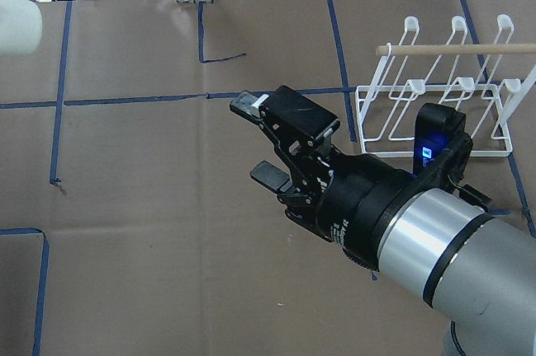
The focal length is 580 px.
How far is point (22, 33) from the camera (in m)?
0.595
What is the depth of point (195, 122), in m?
0.959
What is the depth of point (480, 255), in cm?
36.7
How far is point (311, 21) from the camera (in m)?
1.036
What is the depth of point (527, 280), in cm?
35.0
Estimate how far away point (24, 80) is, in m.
1.023
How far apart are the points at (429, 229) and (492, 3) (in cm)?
85.5
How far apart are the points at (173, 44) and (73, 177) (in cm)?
31.2
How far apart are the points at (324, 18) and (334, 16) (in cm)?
1.9
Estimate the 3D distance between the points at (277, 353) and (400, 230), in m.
0.432
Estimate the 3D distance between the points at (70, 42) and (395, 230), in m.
0.815
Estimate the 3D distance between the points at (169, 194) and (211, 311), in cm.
20.1
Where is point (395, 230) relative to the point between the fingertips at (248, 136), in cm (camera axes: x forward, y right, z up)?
-13.3, 8.9, -8.8
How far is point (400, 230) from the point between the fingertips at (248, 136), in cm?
18.6
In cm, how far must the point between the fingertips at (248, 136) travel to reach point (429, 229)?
20.1
